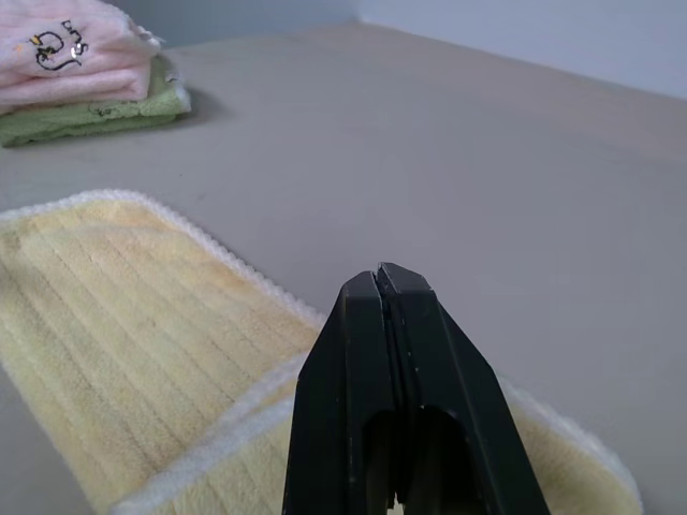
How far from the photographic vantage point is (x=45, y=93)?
0.358 m

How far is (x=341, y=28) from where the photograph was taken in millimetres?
796

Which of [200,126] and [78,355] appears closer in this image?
[78,355]

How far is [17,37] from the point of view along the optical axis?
14.38 inches

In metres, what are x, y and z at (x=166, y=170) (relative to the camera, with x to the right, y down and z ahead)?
(-0.138, -0.070, 0.341)

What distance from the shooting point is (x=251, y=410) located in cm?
17.1

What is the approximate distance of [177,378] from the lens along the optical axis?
0.182 meters

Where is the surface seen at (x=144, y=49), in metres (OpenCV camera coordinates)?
(-0.177, -0.189, 0.384)

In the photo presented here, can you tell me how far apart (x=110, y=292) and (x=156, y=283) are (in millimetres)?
23

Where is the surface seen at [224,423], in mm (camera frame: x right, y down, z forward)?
(-45, 66, 167)

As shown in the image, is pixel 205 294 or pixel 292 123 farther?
pixel 292 123

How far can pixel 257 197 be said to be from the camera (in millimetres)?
303

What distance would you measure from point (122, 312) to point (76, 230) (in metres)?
0.087

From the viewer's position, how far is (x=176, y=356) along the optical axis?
7.46 inches

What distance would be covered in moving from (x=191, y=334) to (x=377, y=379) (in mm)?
157

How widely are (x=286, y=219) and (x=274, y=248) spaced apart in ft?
0.103

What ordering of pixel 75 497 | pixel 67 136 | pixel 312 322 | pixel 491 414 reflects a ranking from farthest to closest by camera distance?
pixel 67 136 → pixel 312 322 → pixel 75 497 → pixel 491 414

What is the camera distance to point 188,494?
14.7 centimetres

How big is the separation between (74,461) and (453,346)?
16.1 cm

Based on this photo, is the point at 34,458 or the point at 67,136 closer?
the point at 34,458

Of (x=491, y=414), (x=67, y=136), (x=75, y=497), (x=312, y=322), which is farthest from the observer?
(x=67, y=136)

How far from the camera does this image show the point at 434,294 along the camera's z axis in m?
0.077

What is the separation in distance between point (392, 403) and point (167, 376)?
0.151 metres
